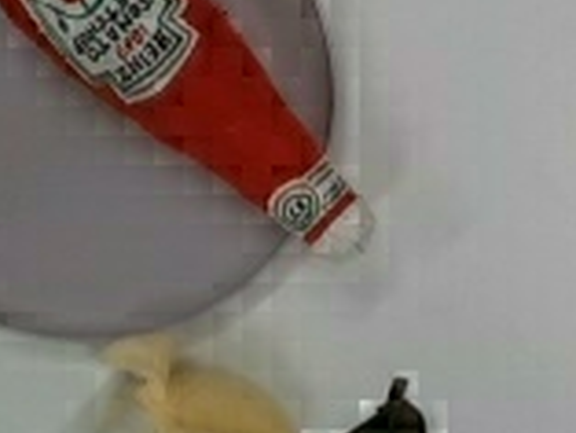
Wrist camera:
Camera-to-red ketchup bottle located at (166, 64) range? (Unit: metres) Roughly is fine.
0.49 metres
